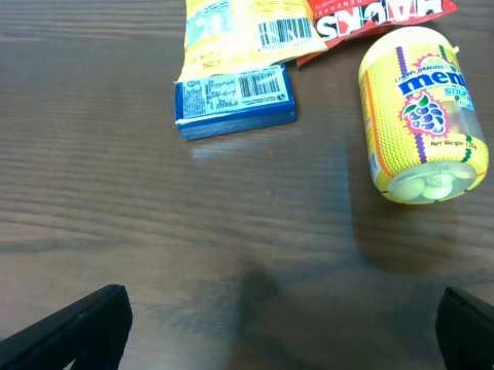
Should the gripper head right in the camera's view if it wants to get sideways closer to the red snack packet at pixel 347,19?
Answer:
yes
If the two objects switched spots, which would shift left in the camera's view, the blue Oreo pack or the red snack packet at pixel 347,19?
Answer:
the red snack packet
